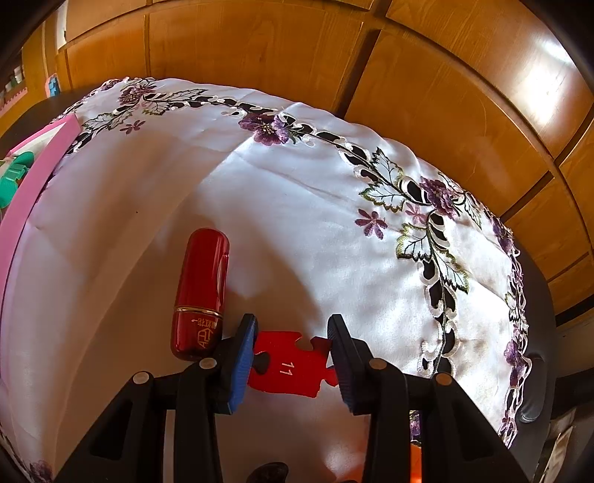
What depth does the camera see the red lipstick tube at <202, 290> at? I'd estimate 10 cm.
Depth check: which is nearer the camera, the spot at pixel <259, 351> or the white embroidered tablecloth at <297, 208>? Looks like the spot at pixel <259, 351>.
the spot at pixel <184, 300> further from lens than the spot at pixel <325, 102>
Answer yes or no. no
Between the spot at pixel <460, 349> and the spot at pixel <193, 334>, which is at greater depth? The spot at pixel <460, 349>.
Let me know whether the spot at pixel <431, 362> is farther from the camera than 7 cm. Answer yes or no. yes
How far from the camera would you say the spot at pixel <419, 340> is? That's 14 cm.
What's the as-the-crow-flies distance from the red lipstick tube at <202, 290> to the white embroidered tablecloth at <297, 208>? I get 9 cm.
